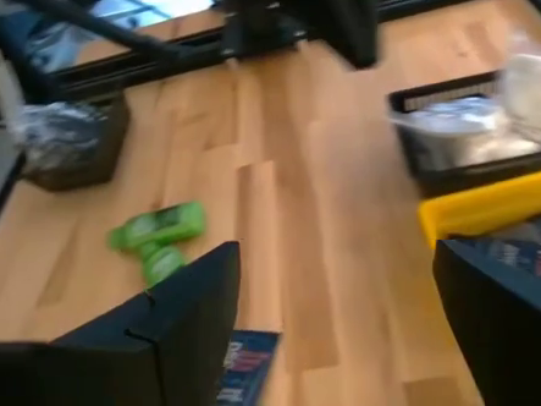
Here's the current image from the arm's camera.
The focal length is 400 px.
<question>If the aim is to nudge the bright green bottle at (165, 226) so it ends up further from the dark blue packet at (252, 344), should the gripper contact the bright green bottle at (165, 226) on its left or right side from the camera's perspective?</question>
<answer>right</answer>
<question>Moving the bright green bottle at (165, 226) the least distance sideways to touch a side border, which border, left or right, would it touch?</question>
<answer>left</answer>
